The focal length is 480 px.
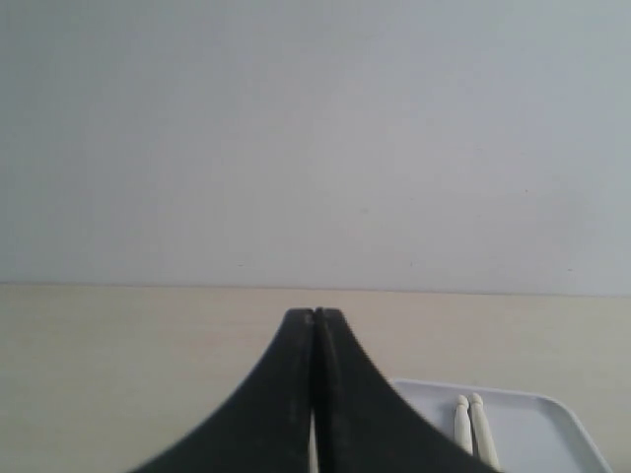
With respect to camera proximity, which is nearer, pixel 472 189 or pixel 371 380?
pixel 371 380

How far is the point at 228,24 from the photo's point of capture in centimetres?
58.0

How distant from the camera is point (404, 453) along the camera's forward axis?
0.063 meters

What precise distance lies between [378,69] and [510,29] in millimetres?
168

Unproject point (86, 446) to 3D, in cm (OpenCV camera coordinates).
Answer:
(-18.9, 19.3, 40.7)

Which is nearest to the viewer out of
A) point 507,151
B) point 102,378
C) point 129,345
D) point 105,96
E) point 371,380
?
point 371,380

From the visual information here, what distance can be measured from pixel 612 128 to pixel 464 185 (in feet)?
0.687

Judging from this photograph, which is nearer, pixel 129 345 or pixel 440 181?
pixel 129 345

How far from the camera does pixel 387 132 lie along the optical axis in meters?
0.645

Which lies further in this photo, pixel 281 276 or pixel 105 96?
pixel 281 276

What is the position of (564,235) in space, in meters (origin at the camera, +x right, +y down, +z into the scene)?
(0.368, 0.030, 0.719)

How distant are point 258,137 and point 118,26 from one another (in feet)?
0.676

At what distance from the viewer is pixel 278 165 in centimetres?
65.0

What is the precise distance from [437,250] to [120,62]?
49.3 centimetres

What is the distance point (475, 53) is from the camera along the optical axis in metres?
0.615

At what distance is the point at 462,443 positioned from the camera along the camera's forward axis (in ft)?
1.429

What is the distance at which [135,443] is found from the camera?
1.357ft

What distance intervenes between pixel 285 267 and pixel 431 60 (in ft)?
1.126

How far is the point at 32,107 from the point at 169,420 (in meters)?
0.414

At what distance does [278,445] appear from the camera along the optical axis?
0.209ft

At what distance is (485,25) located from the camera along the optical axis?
602 millimetres

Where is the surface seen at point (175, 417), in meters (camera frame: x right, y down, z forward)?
(-0.126, 0.185, 0.446)

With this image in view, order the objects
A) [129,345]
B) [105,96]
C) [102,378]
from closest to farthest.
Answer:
[102,378]
[129,345]
[105,96]
